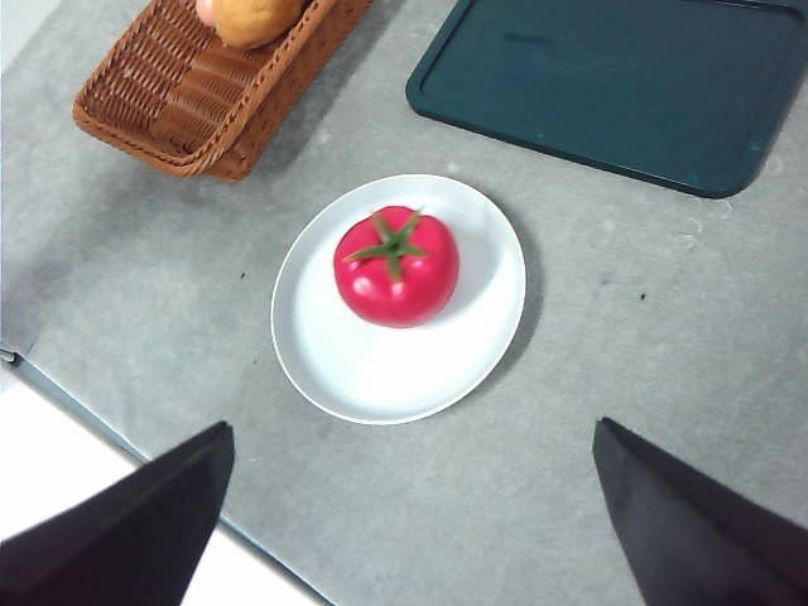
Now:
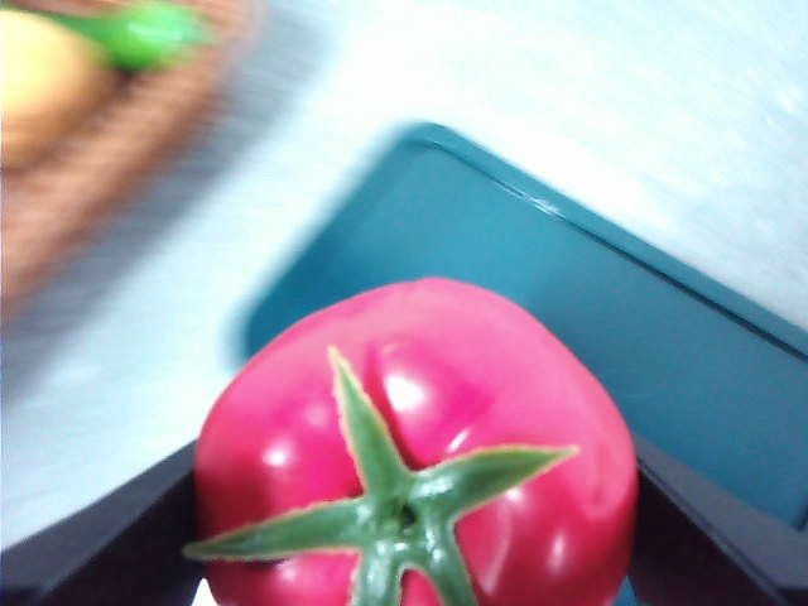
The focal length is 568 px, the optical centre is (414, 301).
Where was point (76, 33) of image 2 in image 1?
out of view
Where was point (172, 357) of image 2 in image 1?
[374, 116]
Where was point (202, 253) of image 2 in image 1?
[382, 64]
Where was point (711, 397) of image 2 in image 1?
[706, 45]
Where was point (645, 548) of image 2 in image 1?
on the gripper
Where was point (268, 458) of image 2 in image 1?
moved
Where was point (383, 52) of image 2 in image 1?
out of view
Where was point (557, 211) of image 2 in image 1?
out of view
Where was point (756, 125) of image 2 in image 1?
out of view
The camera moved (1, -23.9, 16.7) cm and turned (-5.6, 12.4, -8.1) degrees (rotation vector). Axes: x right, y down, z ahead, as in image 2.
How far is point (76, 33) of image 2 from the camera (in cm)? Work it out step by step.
In image 1: out of view, so can't triangulate
Depth ≈ 27.1 cm
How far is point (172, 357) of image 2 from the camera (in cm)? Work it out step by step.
In image 1: (374, 116)
Lens distortion: small
With the camera's turn undone = (374, 116) rotated by (5.6, -12.4, 8.1) degrees = (276, 31)
Parallax in y = 31 - 357 = -326 px
Pixels from centre = 31 - 301 = -270 px
Depth = (focal length × move down - pixels from centre × move ahead) / parallax = (568 × (-23.9) - (-270) × 16.7) / (-326) = (-13575.2 - (-4509)) / (-326) = -9066.2 / (-326) = 27.8 cm
